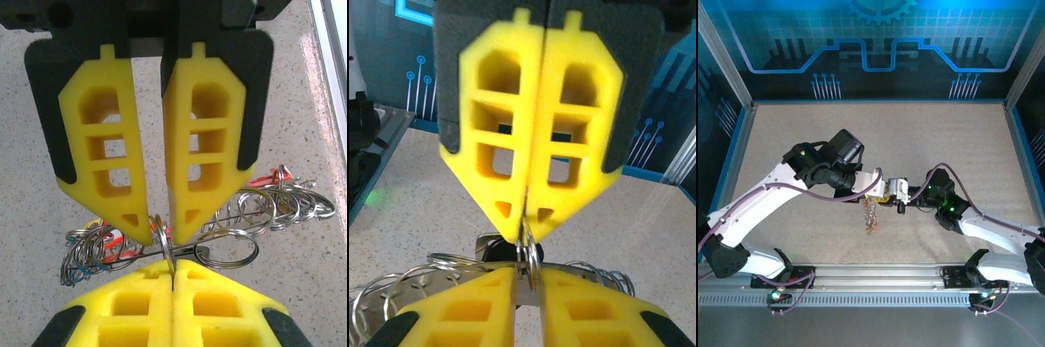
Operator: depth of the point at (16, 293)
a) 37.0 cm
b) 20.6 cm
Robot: a
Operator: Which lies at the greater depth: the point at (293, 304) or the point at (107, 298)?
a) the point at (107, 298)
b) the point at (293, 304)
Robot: b
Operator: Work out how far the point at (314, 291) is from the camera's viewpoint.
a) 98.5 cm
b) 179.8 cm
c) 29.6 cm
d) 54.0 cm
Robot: c
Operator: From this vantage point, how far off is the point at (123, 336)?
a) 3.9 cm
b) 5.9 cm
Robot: b
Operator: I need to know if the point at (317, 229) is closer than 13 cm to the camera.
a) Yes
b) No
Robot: b
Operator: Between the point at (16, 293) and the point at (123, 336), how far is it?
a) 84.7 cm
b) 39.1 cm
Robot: b
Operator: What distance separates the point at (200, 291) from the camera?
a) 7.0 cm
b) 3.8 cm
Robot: a
